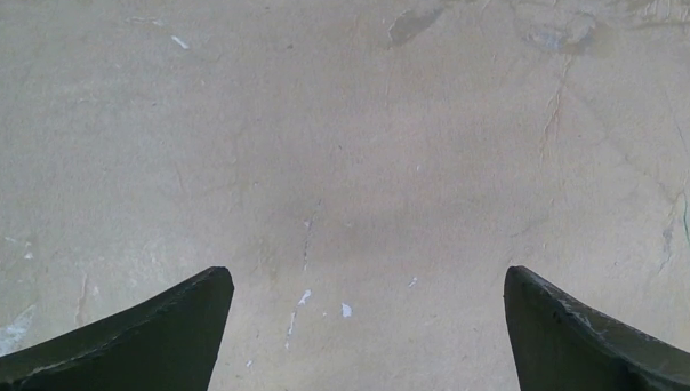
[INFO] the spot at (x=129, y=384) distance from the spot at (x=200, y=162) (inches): 7
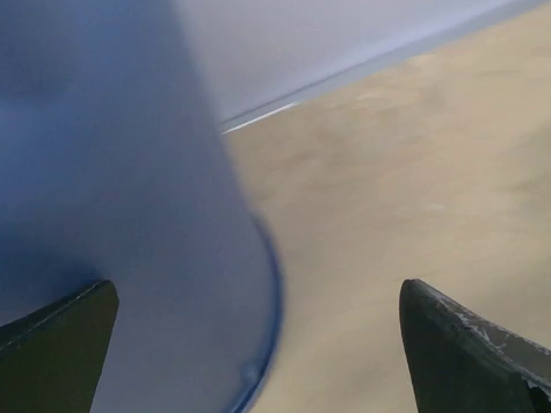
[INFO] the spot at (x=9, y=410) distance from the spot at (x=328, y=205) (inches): 12
